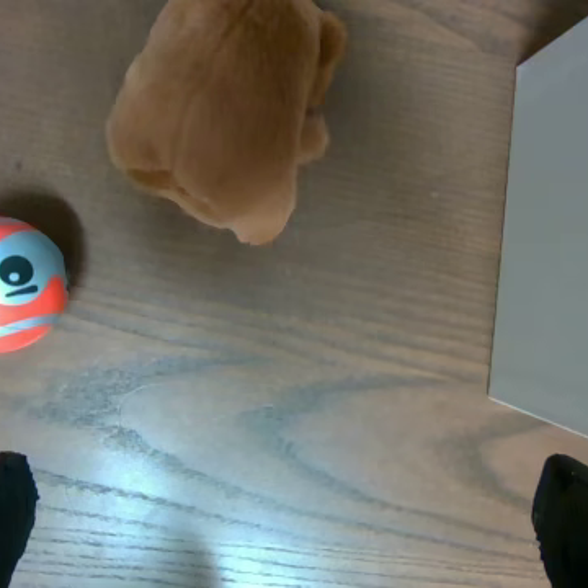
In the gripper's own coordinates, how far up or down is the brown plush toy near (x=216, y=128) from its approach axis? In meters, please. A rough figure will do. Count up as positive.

0.04

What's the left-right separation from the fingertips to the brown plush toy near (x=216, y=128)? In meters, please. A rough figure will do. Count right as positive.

-0.02

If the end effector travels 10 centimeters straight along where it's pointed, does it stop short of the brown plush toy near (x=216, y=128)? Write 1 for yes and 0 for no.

1

